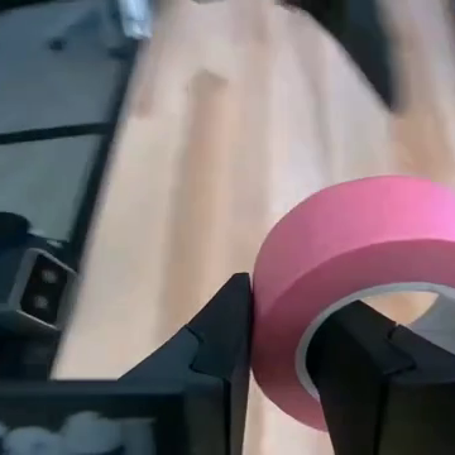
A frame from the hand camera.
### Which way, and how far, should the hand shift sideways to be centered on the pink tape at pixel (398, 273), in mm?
19 millimetres right, approximately.

